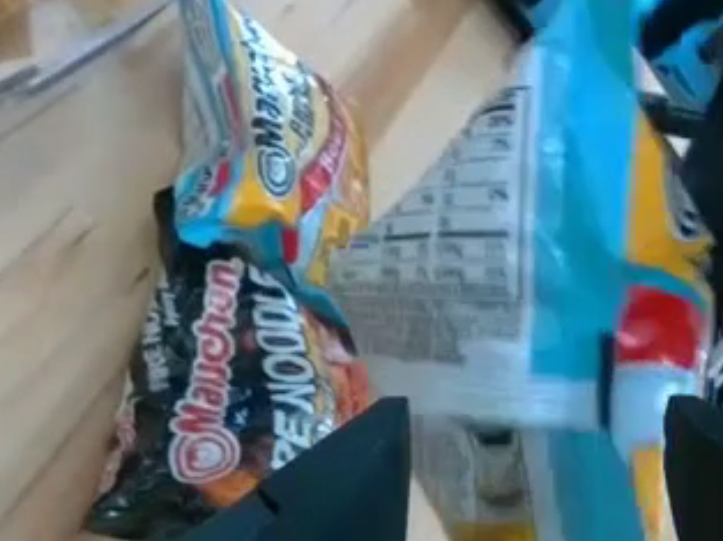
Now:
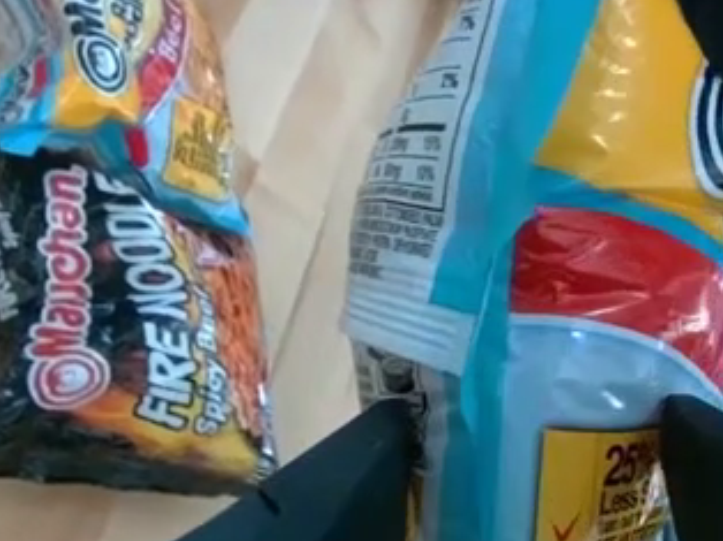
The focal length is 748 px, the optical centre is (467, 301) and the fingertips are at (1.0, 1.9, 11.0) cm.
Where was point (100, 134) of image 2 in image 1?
[261, 232]
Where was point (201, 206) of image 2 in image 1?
[334, 303]
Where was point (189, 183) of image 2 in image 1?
[327, 281]
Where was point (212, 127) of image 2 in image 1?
[354, 233]
